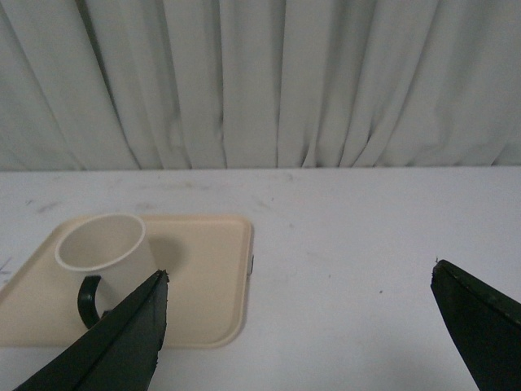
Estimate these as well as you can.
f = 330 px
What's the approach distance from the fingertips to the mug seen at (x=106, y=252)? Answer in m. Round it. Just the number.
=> 0.25
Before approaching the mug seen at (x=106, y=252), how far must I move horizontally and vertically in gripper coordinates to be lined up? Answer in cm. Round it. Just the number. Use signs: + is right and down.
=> -21, 20
